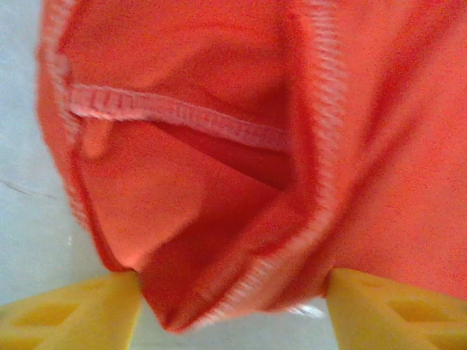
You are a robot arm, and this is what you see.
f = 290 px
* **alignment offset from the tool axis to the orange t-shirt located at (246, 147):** right 0 centimetres / up 4 centimetres
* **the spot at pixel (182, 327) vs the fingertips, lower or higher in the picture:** lower
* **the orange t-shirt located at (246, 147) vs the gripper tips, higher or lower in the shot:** higher
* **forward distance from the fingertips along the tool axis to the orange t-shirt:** 1 centimetre
